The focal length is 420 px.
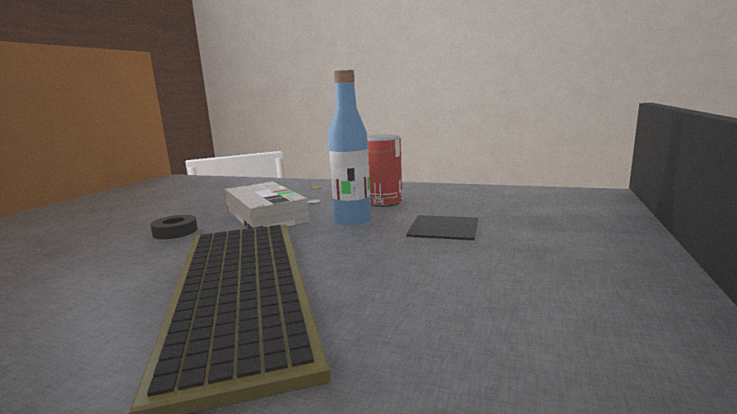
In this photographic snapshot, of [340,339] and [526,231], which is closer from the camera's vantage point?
[340,339]

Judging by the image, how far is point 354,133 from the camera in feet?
2.04

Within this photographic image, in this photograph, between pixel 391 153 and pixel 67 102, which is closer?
pixel 391 153

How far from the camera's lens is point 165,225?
63.7 centimetres

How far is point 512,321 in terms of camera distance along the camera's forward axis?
1.220ft

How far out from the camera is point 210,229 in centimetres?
67.0

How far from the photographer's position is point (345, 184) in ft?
2.10

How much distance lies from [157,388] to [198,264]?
0.22 metres

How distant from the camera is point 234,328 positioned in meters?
0.35

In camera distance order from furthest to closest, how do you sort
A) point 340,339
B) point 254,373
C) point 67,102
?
point 67,102
point 340,339
point 254,373

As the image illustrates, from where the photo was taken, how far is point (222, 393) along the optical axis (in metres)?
0.28

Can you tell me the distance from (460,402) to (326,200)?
572 mm

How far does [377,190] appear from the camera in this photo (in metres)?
0.74

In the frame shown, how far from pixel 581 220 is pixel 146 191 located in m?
0.89

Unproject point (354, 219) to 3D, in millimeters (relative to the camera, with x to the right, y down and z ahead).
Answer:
(-22, 20, 654)

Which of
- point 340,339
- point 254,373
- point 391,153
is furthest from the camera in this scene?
point 391,153

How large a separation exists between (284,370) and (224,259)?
0.24 metres

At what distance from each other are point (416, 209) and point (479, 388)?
451mm

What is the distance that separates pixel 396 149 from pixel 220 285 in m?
0.40

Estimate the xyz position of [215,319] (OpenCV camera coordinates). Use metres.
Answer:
(-0.135, 0.099, 0.373)

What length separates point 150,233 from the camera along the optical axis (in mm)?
664

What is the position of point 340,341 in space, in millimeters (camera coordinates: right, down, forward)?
(-24, 113, 355)
